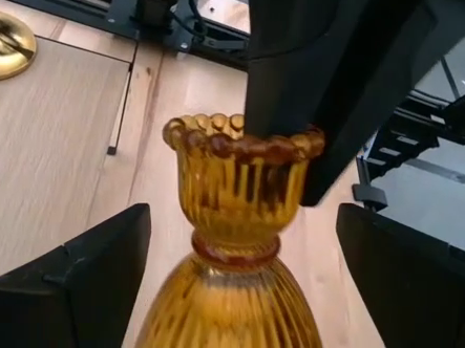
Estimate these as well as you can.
Q1. From the jaws, how far left or right is the amber candle holder at pixel x=230, y=304? A rough figure will do. Reply in plain English.
A1. From here, 6 mm to the left.

